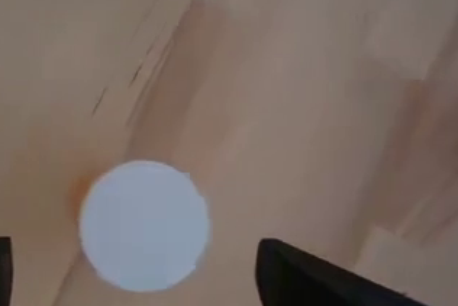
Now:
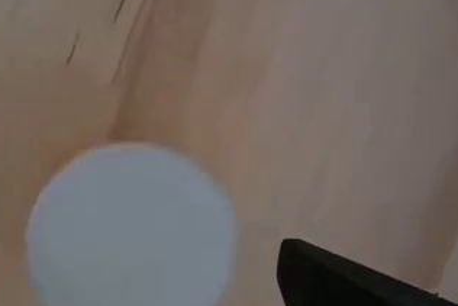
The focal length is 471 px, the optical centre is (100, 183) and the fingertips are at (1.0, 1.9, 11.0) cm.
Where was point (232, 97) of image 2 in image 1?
[211, 143]
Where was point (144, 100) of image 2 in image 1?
[148, 139]
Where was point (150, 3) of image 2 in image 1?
[157, 74]
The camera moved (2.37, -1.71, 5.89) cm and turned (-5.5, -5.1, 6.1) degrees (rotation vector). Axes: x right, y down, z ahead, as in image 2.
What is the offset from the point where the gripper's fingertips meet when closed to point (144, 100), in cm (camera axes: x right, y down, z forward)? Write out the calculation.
Same point in image 1: (148, 139)
Lens distortion: small
With the camera's turn undone = (148, 139) rotated by (5.5, 5.1, -6.1) degrees = (184, 85)
Shift in x = 184 - 144 = 40 px
Pixels from centre = 184 - 100 = 84 px
Depth = (focal length * move right - pixels from centre * move ahead) / shift = (471 * 2.37 - 84 * 5.89) / 40 = (1116.27 - 494.76) / 40 = 621.51 / 40 = 15.5 cm
Right of the camera = (x - centre x) * depth / focal length = (144 - 100) * 15.5 / 471 = 1.4 cm
Down from the camera = (y - centre y) * depth / focal length = (100 - 183) * 15.5 / 471 = -2.7 cm
From the fingertips = (right, down, depth) - fingertips = (1.4, -2.7, 15.5) - (1.0, 1.9, 11.0) = (0.4, -4.6, 4.5) cm
Is that point where the fingertips would close? no
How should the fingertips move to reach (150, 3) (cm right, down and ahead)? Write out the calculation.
Same point in image 1: (157, 74)
Lens distortion: small
With the camera's turn undone = (157, 74) rotated by (5.5, 5.1, -6.1) degrees = (187, 15)
Shift in x = 187 - 150 = 37 px
Pixels from centre = 187 - 100 = 87 px
Depth = (focal length * move right - pixels from centre * move ahead) / shift = (471 * 2.37 - 87 * 5.89) / 37 = (1116.27 - 512.43) / 37 = 603.84 / 37 = 16.3 cm
Right of the camera = (x - centre x) * depth / focal length = (150 - 100) * 16.3 / 471 = 1.7 cm
Down from the camera = (y - centre y) * depth / focal length = (3 - 183) * 16.3 / 471 = -6.2 cm
From the fingertips = (right, down, depth) - fingertips = (1.7, -6.2, 16.3) - (1.0, 1.9, 11.0) = (0.7, -8.1, 5.3) cm
Is that point where the fingertips would close? no
